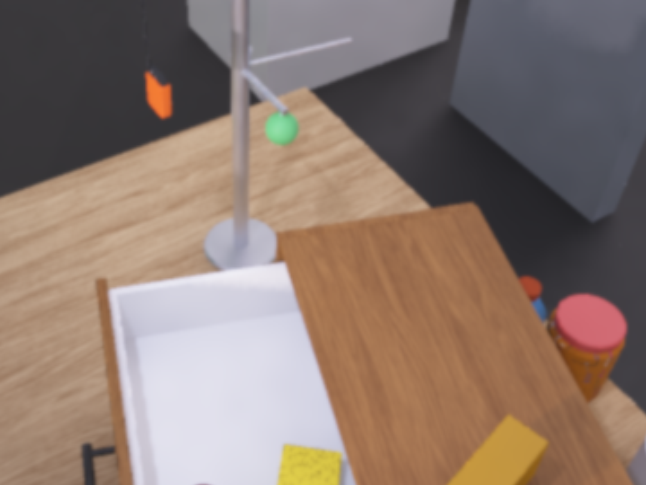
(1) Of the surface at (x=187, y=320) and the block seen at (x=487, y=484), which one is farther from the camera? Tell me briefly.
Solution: That would be the surface at (x=187, y=320).
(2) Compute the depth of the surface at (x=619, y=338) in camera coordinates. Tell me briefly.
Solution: Roughly 108.8cm from the viewpoint.
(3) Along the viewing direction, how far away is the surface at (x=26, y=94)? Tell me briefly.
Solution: I'd say 258.7cm.
